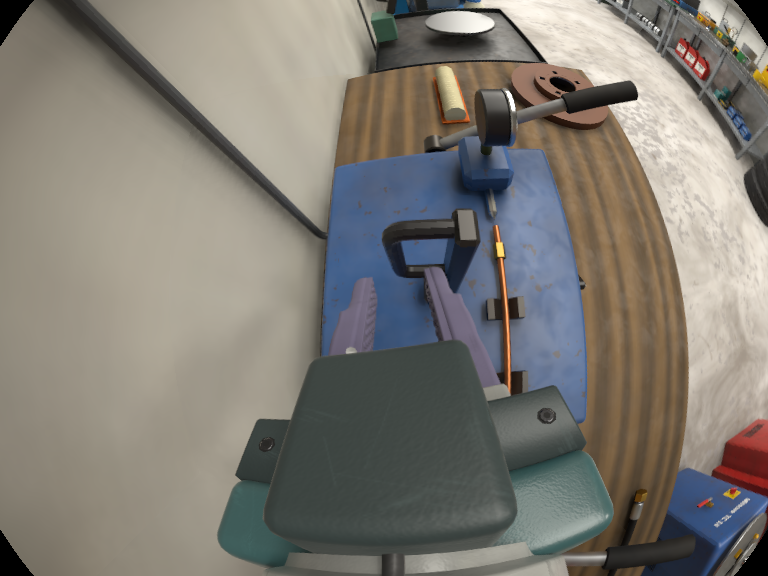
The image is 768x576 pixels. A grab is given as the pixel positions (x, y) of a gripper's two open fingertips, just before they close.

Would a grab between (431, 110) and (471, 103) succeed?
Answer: Yes

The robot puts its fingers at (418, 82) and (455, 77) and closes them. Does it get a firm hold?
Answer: No

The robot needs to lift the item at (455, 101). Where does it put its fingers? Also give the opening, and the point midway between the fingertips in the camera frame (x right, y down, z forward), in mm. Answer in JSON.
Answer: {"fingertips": [[431, 97], [467, 95]], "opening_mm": 79, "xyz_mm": [140, -410, 474]}

